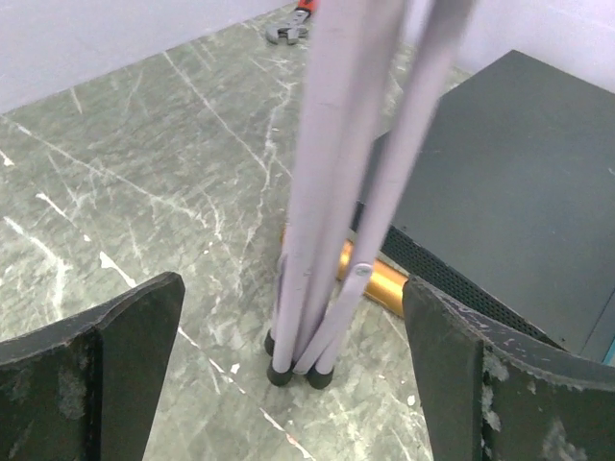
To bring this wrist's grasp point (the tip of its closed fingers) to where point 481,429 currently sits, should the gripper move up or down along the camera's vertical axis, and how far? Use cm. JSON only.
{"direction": "down", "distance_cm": 2.1}

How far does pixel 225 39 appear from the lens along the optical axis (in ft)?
2.23

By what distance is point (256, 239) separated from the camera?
16.50 inches

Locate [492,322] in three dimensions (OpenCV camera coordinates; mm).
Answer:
(44, 22, 99)

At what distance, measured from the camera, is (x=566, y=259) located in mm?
376

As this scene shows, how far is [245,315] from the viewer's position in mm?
365

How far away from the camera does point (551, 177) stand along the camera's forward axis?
450 mm

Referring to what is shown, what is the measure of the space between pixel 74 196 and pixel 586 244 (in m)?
0.52

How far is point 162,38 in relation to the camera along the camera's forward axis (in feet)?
2.09

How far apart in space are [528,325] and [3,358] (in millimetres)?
351

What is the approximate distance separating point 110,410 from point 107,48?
0.61 meters

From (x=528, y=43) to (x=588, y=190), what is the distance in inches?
12.71

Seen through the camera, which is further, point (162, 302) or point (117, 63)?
point (117, 63)

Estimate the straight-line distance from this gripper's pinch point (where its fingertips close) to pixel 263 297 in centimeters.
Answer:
23.5

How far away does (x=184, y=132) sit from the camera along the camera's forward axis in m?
0.52

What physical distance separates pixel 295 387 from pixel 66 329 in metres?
0.26

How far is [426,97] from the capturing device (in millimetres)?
148

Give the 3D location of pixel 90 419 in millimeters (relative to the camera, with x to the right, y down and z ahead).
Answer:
(-46, 40, 86)

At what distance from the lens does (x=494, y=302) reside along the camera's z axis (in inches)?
13.57

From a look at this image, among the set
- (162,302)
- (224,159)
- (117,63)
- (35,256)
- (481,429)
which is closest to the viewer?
(481,429)

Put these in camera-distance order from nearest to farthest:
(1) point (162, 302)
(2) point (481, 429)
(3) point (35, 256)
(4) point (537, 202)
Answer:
(2) point (481, 429)
(1) point (162, 302)
(3) point (35, 256)
(4) point (537, 202)

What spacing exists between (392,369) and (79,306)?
27.3cm

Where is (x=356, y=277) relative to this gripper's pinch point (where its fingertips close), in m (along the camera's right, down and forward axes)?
(0.031, 0.006, 0.067)

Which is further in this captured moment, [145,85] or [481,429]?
[145,85]

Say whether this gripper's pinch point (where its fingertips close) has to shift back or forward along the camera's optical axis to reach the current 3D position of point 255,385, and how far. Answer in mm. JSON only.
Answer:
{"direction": "forward", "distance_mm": 176}

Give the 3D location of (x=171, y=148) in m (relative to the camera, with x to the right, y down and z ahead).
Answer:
(-0.163, -0.099, 0.498)

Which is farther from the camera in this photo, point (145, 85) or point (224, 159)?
point (145, 85)
